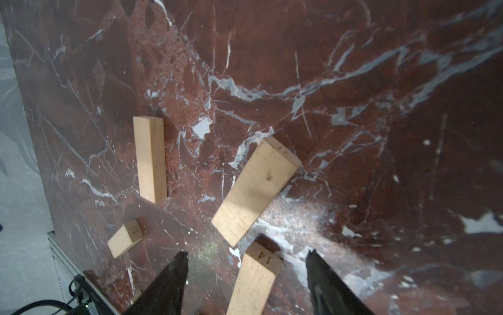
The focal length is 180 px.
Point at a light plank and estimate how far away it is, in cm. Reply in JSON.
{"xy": [261, 266], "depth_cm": 12.0}
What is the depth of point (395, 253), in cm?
9.1
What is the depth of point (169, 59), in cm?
14.5
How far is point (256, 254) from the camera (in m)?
0.127
